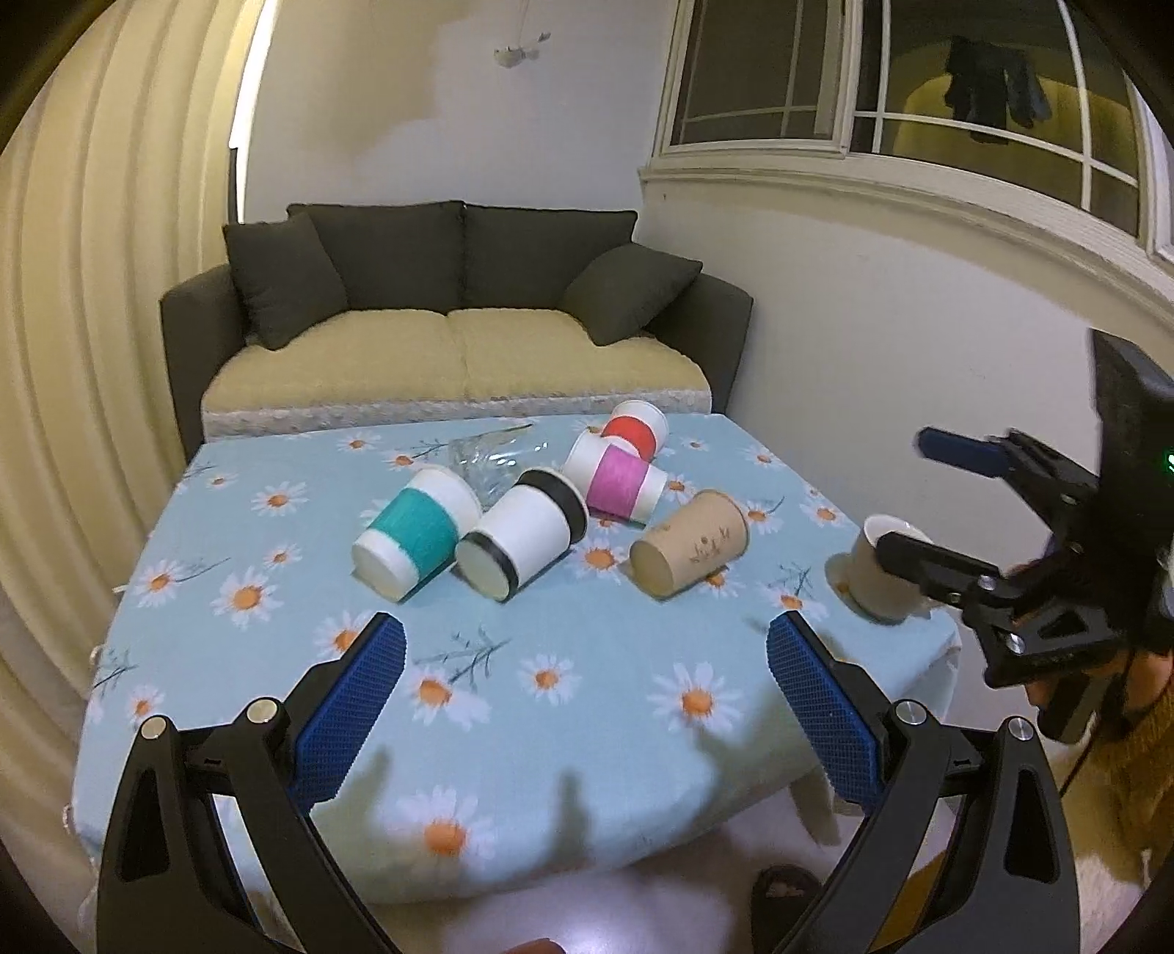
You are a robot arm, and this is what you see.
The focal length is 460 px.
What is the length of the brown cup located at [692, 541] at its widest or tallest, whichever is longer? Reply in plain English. Measured along its longest side, the brown cup located at [692, 541] is about 10.7 cm.
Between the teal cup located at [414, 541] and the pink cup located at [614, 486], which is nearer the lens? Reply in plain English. Between the pink cup located at [614, 486] and the teal cup located at [414, 541], the one more in the foreground is the teal cup.
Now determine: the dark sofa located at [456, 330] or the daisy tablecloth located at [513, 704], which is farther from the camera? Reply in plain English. When the dark sofa and the daisy tablecloth are compared by camera distance, the farther is the dark sofa.
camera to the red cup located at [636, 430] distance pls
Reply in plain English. In camera coordinates, the red cup located at [636, 430] has a depth of 48.8 cm.
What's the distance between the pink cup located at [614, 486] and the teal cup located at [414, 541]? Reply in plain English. The real-world distance between the pink cup located at [614, 486] and the teal cup located at [414, 541] is approximately 18.9 cm.
